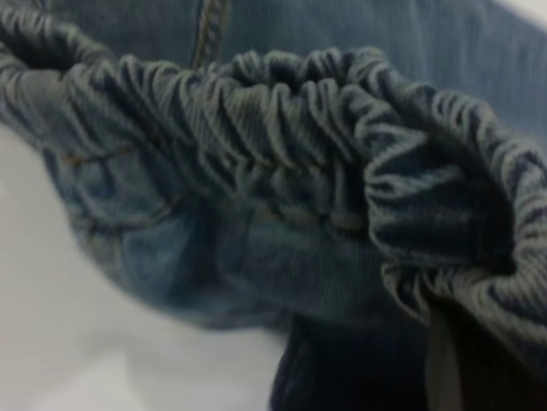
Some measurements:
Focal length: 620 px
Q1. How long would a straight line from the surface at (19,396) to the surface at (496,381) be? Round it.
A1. 14 centimeters.

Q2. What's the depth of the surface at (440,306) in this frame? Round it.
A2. 12 centimeters.

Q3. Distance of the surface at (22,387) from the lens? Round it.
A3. 18 centimeters.

